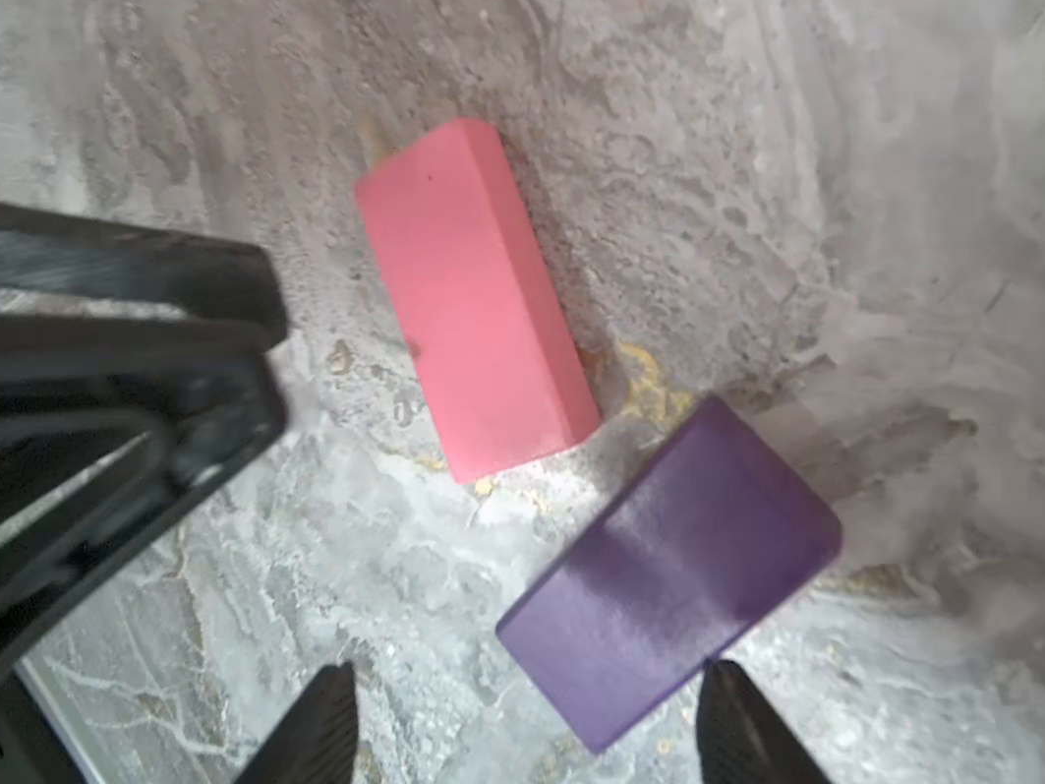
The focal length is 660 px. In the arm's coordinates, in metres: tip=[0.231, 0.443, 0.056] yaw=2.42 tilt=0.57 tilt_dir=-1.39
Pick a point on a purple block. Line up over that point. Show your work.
Purple block: at (718, 529)
Spot straight below the gripper: (602, 615)
Gap right in the image: about 0.020 m
Gap up in the image: about 0.019 m
Image right, in the arm's axes = (cos(yaw), sin(yaw)) = (cos(2.42), sin(2.42)) = (-0.751, 0.661)
Image up, in the arm's axes = (-sin(yaw), cos(yaw)) = (-0.661, -0.751)
Move = gap right * image right + gap up * image up = 0.020 * (-0.751, 0.661) + 0.019 * (-0.661, -0.751) = (-0.028, -0.001) m
Target = tip + move = (0.231, 0.443) + (-0.028, -0.001) = (0.203, 0.442) m
Distance to move = sqrt((-0.028)^2 + (-0.001)^2) = 0.028 m
Already lined up (within 0.02 m)? 0.028 >= 0.02, so no
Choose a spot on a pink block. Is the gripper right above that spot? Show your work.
Pink block: at (442, 206)
Spot straight below the gripper: (602, 615)
Gap right in the image: about -0.033 m
Gap up in the image: about 0.067 m
Image right, in the arm's axes = (cos(yaw), sin(yaw)) = (cos(2.42), sin(2.42)) = (-0.751, 0.661)
Image up, in the arm's axes = (-sin(yaw), cos(yaw)) = (-0.661, -0.751)
Move = gap right * image right + gap up * image up = -0.033 * (-0.751, 0.661) + 0.067 * (-0.661, -0.751) = (-0.020, -0.072) m
Target = tip + move = (0.231, 0.443) + (-0.020, -0.072) = (0.211, 0.371) m
Distance to move = sqrt((-0.020)^2 + (-0.072)^2) = 0.075 m
Lined up (within 0.02 m)? 0.075 >= 0.02, so no
